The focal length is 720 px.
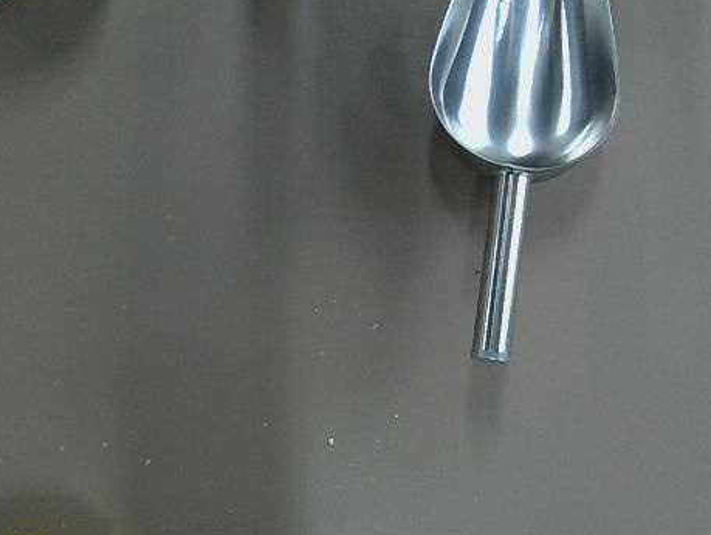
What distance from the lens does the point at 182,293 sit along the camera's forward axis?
1.298ft

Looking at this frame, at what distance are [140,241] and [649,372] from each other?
0.287m

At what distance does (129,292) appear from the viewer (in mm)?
397

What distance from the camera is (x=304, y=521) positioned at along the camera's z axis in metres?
0.380

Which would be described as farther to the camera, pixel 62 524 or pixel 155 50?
pixel 155 50

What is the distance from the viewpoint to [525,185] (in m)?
0.351

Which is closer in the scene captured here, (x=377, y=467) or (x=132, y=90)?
(x=377, y=467)

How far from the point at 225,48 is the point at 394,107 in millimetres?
99

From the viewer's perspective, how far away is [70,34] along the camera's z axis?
1.355 ft

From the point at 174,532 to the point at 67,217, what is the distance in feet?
0.584

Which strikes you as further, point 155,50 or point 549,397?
point 155,50

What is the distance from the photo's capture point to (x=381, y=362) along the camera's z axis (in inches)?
15.25

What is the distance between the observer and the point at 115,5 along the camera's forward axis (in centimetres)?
41.4

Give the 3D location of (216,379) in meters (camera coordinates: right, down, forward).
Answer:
(-0.074, 0.060, 0.390)

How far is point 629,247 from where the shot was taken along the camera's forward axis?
1.272ft

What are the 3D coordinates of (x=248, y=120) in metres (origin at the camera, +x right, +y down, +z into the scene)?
(-0.058, -0.081, 0.404)

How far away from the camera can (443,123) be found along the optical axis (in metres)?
0.357

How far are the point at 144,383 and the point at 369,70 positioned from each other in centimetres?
21.0

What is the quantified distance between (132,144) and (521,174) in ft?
0.694

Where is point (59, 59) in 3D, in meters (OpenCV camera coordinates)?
(-0.162, -0.114, 0.412)

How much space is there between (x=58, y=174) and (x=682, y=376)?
1.176ft
